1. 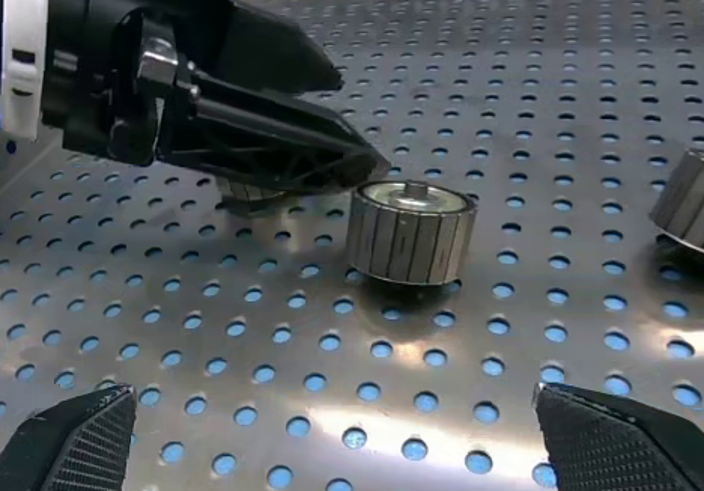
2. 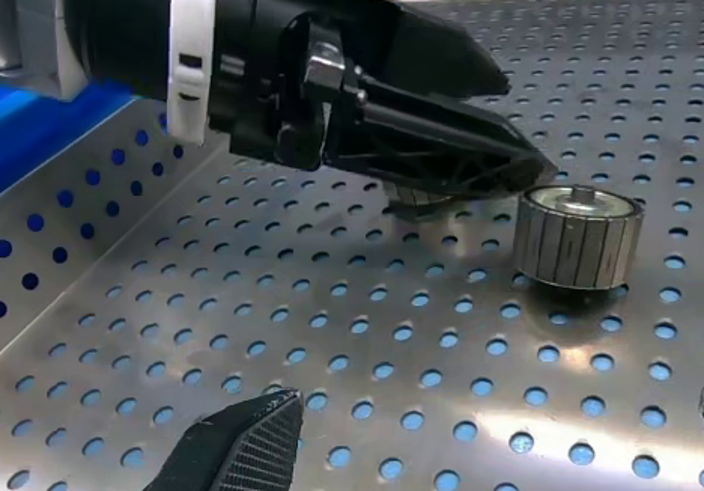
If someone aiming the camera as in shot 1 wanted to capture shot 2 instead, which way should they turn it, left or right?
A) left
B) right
A
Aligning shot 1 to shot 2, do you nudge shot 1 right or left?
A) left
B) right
B
